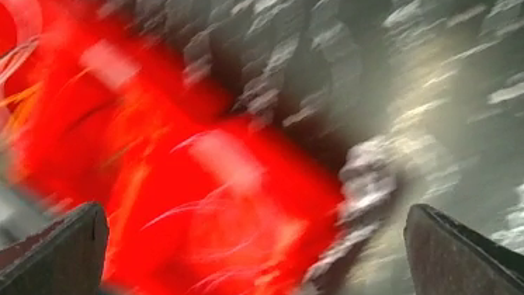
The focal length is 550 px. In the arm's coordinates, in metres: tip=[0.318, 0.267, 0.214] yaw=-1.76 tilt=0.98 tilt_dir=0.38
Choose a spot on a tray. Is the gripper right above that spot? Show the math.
Tray: pixel (270, 210)
Spot straight below the gripper: (485, 151)
Offset right in the picture ≈ -0.088 m
Offset up in the picture ≈ -0.030 m
Picture right, in the arm's axes = (cos(yaw), sin(yaw)) = (cos(-1.76), sin(-1.76)) = (-0.188, -0.982)
Picture up, in the arm's axes = (-sin(yaw), cos(yaw)) = (0.982, -0.188)
Move = offset right × picture right + offset up × picture up = -0.088 × (-0.188, -0.982) + (-0.030) × (0.982, -0.188) = (-0.013, 0.092) m
New position = tip + move = (0.318, 0.267) + (-0.013, 0.092) = (0.305, 0.359) m
Length of the move = √((-0.013)² + 0.092²) = 0.093 m
Lined up (within 0.02 m)? 0.093 ≥ 0.02, so no
